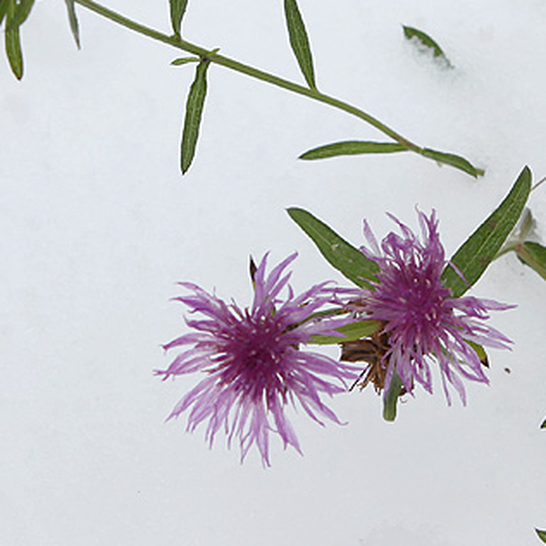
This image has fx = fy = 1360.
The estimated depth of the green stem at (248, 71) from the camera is 332mm.
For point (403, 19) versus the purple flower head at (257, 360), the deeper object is point (403, 19).
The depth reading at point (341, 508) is 410mm.
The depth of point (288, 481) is 411mm.
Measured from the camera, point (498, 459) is 408mm away.
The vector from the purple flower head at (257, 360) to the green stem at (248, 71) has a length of 71mm.
